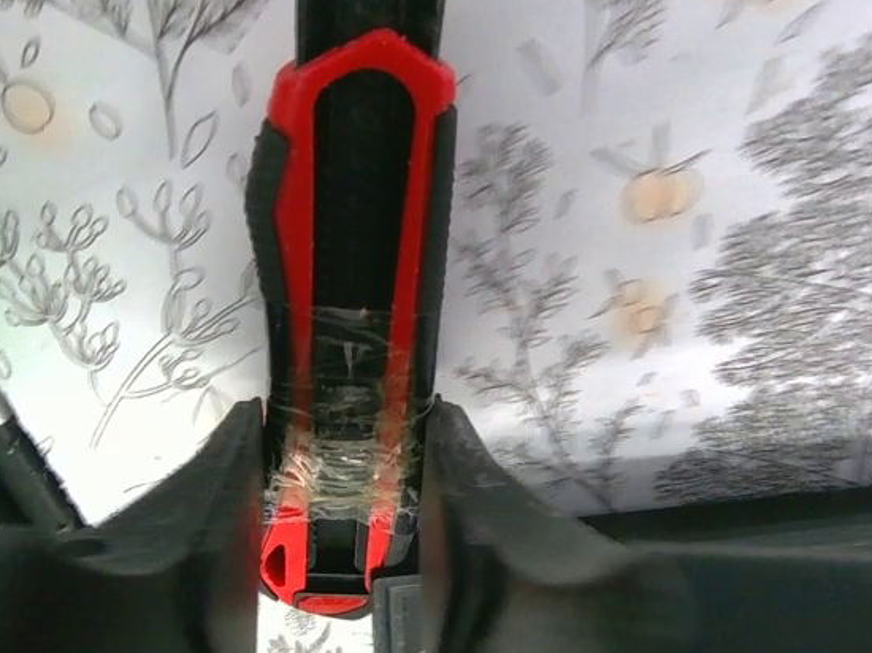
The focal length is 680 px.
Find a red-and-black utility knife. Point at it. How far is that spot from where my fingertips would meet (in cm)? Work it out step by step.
Where the fingertips would meet: pixel (353, 419), depth ≈ 14.9 cm
Red-and-black utility knife: pixel (352, 156), depth ≈ 10.5 cm
Ahead = object depth − fingertip depth = 10.5 − 14.9 = -4.4 cm
Right of the fingertips ≈ 0.1 cm
Down from the fingertips ≈ -4.6 cm
Straight-line distance = √(ahead² + right² + down²) = √((-4.4)² + 0.1² + (-4.6)²) = 6.4 cm
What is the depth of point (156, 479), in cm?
17.0
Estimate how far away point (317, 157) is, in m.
0.105
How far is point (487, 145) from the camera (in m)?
0.134
